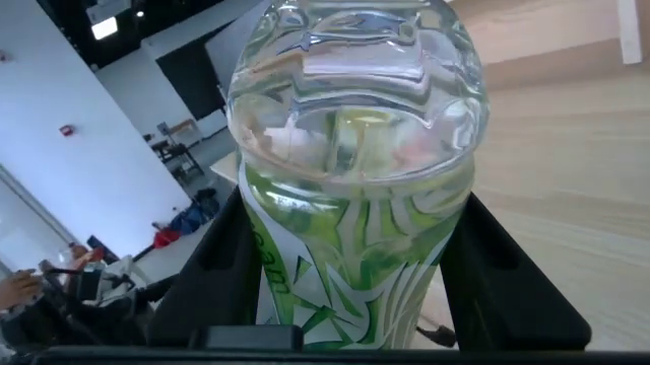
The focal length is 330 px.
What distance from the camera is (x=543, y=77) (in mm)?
508

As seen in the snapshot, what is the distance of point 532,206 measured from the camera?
0.309m

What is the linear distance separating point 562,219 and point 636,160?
90 mm

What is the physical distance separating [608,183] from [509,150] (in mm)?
121

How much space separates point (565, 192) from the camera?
304 millimetres

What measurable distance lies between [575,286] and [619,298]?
2.4 centimetres

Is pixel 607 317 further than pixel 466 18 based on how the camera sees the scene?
No

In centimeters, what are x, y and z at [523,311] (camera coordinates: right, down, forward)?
(4.1, 2.7, 6.8)

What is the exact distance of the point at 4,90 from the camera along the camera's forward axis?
274.9 centimetres

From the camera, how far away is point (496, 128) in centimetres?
45.6

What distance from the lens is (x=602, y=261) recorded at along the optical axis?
0.776ft

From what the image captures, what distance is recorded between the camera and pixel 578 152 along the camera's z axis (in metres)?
0.336

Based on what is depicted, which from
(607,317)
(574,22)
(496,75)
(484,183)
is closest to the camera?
(607,317)

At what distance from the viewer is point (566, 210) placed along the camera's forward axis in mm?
287

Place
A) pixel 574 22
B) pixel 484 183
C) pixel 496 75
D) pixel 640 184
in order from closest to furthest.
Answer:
pixel 640 184
pixel 484 183
pixel 574 22
pixel 496 75

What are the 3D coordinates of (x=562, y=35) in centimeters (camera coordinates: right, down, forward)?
(39.9, -24.6, 55.1)

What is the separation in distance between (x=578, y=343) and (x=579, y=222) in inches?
10.38

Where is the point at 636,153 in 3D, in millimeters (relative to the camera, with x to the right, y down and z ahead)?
(283, -26, 299)

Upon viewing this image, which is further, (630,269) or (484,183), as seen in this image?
(484,183)

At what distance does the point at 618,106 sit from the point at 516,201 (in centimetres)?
17.4

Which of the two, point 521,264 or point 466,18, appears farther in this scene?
point 466,18

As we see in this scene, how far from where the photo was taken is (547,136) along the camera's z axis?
1.257 feet

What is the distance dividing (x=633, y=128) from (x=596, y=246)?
164mm
